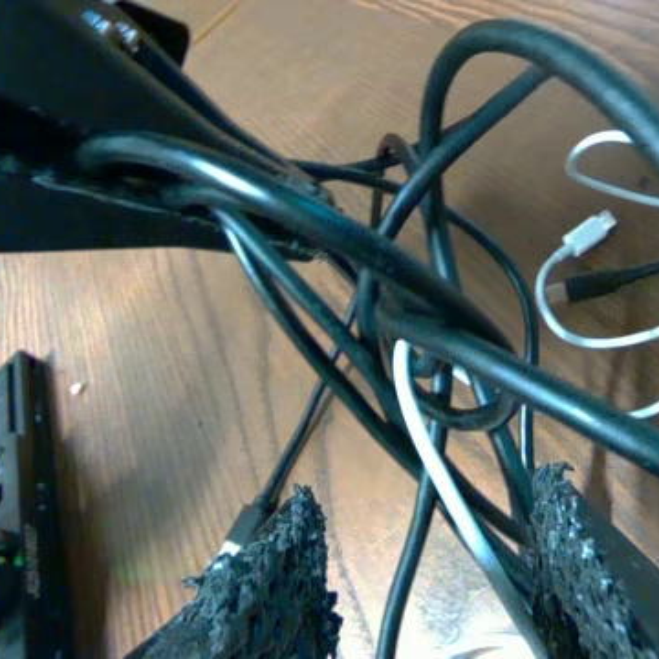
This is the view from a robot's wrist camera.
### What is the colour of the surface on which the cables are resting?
The surface is brown.

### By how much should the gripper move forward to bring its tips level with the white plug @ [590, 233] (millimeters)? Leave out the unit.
177

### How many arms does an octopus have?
An octopus has eight arms.

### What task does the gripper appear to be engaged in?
Possibly handling or untangling cables.

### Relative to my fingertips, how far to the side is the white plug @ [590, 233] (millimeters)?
76 right

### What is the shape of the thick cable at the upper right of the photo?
The thick cable is curved into a rounded arch.

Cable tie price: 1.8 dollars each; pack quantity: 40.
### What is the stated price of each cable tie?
Each cable tie is priced at 1.8 dollars.

